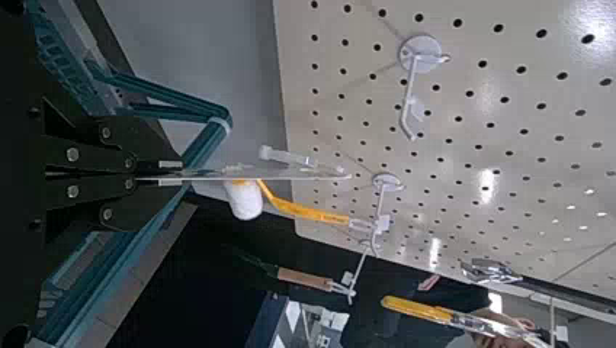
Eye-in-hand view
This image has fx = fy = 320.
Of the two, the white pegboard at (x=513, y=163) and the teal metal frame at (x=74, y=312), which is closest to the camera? the teal metal frame
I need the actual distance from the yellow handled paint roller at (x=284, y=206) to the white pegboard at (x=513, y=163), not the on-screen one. 25 cm
